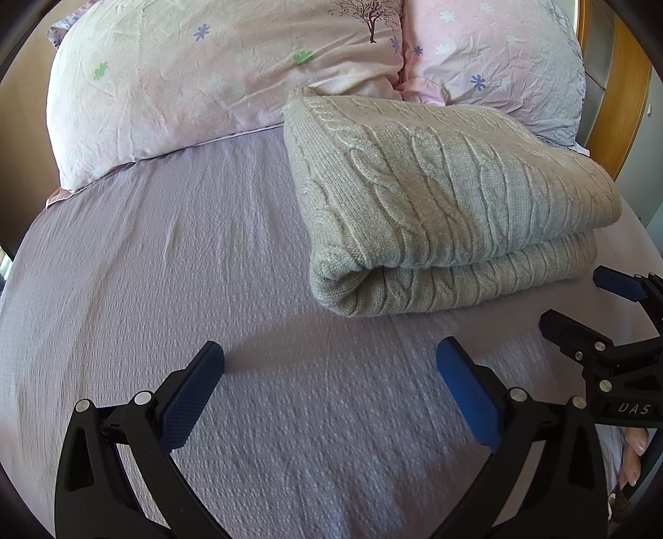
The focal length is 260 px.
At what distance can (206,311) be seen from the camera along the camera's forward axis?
0.12 meters

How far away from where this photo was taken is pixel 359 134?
9.4cm

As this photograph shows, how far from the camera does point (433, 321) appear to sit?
0.381 ft

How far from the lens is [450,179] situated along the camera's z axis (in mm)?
93

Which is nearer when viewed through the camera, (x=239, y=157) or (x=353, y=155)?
(x=353, y=155)

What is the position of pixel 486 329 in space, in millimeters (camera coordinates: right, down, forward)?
(80, 31, 112)

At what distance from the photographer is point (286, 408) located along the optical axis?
3.71 inches

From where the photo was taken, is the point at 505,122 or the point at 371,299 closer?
the point at 371,299

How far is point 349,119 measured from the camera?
11.2 centimetres

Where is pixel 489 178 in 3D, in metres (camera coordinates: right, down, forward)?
(0.071, -0.041, 0.093)

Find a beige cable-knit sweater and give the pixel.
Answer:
(448, 199)

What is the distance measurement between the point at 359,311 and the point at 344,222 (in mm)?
36

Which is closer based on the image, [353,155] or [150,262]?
[353,155]

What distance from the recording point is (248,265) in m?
0.14

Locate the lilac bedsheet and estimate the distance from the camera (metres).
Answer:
(166, 270), 0.134 metres

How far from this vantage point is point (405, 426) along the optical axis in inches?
3.49

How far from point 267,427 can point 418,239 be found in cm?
9.4

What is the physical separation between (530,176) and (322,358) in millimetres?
135

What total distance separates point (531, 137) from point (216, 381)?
27.7cm
